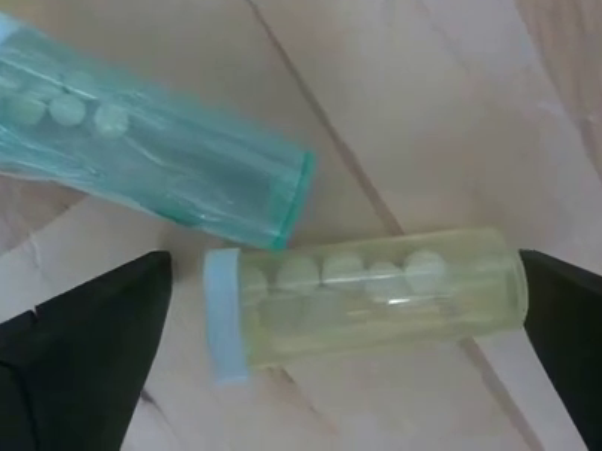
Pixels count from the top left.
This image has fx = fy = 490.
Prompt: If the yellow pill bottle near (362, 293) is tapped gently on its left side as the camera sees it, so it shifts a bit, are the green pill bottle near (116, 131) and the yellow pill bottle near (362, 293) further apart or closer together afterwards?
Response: further apart

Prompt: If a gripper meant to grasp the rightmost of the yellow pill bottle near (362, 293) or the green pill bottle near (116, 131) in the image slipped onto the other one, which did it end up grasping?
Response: the green pill bottle

